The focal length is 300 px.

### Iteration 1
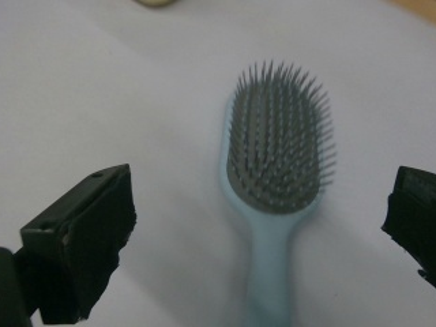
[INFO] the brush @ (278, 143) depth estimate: 19.0 centimeters
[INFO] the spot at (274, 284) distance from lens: 17.4 centimeters
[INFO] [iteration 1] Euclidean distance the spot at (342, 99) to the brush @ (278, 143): 10.1 centimeters

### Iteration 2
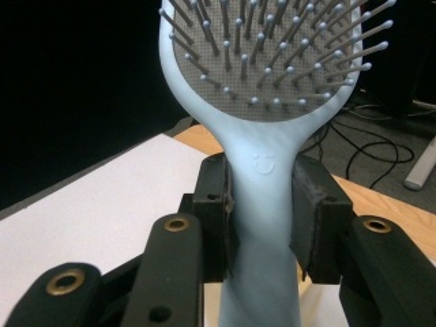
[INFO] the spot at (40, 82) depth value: 97.1 centimeters
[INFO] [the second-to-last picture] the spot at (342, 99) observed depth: 25.1 centimeters
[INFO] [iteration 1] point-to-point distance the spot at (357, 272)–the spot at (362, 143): 10.1 centimeters
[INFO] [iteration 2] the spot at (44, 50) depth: 95.4 centimeters
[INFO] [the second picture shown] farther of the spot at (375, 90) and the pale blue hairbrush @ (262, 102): the spot at (375, 90)
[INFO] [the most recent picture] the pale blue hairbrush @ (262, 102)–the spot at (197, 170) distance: 39.7 centimeters
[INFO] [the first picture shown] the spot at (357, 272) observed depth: 18.3 centimeters
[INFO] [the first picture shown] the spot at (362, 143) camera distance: 23.0 centimeters
